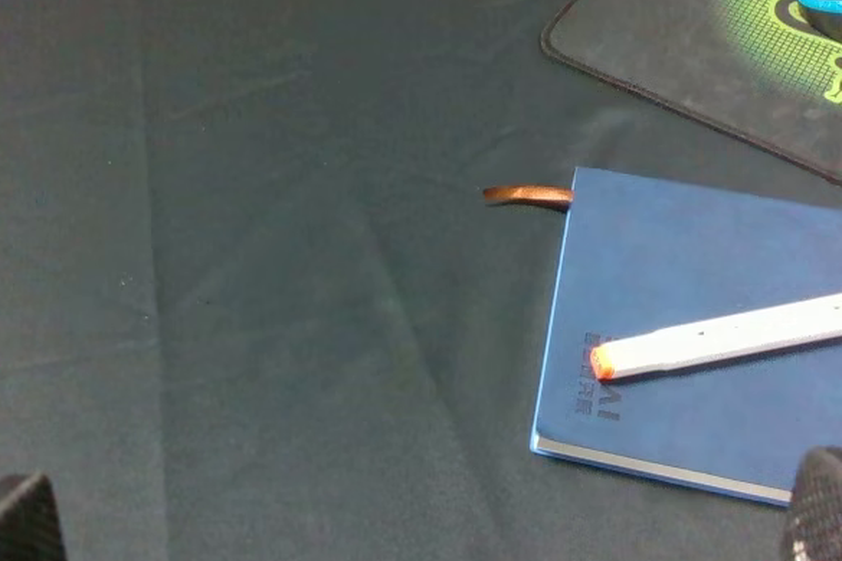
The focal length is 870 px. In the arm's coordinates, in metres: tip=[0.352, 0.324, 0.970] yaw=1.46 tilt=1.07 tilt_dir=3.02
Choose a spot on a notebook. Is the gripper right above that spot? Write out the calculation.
Notebook: at (698, 278)
Going straight down, the gripper lands: below the image
Offset right in the image ≈ 0.142 m
Offset up in the image ≈ 0.206 m
Image right, in the arm's axes = (cos(yaw), sin(yaw)) = (cos(1.46), sin(1.46)) = (0.111, 0.994)
Image up, in the arm's axes = (-sin(yaw), cos(yaw)) = (-0.994, 0.111)
Move = offset right × image right + offset up × image up = 0.142 × (0.111, 0.994) + 0.206 × (-0.994, 0.111) = (-0.189, 0.164) m
Target = tip + move = (0.352, 0.324) + (-0.189, 0.164) = (0.163, 0.488) m
Distance to move = √((-0.189)² + 0.164²) = 0.250 m
Lined up (within 0.02 m)? 0.250 ≥ 0.02, so no
